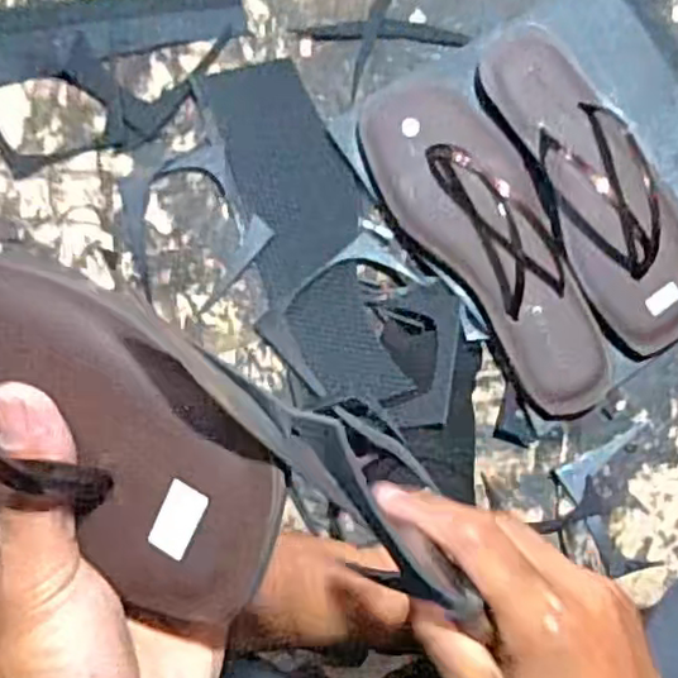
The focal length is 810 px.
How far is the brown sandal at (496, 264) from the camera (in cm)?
57.2
